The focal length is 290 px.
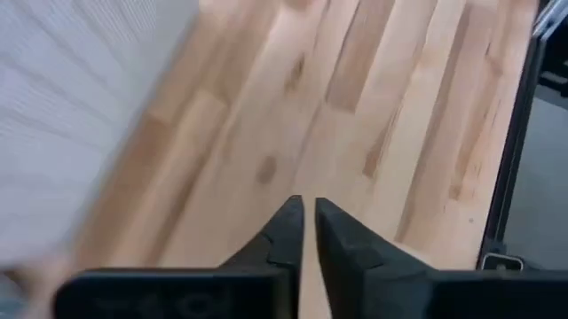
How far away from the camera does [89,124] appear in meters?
0.235

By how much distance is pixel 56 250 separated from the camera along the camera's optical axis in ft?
0.927

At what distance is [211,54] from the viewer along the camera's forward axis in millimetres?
335

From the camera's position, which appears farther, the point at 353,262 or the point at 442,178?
the point at 442,178

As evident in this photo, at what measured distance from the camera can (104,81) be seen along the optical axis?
0.753 feet

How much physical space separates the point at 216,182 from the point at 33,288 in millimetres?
200

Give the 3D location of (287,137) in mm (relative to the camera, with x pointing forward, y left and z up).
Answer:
(323, -2, 27)

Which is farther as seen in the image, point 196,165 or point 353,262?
point 196,165

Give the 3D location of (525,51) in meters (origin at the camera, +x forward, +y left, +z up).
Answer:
(0.368, -0.310, 0.143)

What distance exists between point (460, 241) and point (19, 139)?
0.397 m

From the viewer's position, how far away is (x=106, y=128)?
0.857ft

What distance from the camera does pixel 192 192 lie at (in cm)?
30.3

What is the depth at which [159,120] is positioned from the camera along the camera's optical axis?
315 mm

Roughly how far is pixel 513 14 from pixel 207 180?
1.471 ft

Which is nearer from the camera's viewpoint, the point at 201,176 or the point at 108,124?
the point at 108,124

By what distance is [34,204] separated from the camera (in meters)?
0.215

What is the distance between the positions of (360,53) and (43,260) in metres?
0.408
